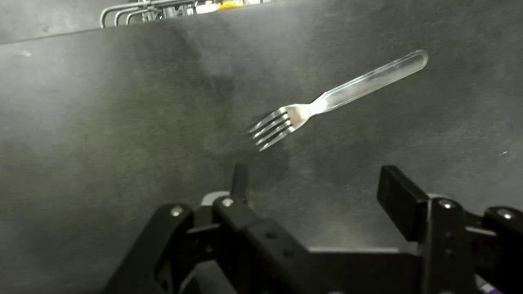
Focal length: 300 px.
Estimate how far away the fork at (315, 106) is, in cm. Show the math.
Physical span: about 17.5 cm
Edges: (252, 139), (424, 51)
Span in the image = sqrt((424 - 252)^2 + (139 - 51)^2) = 193 px
Depth = focal length * physical span / span in the image = 300 * 17.5 / 193 = 27.2 cm
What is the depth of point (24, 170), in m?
0.240
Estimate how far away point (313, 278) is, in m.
0.072
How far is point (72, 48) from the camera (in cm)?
21.6
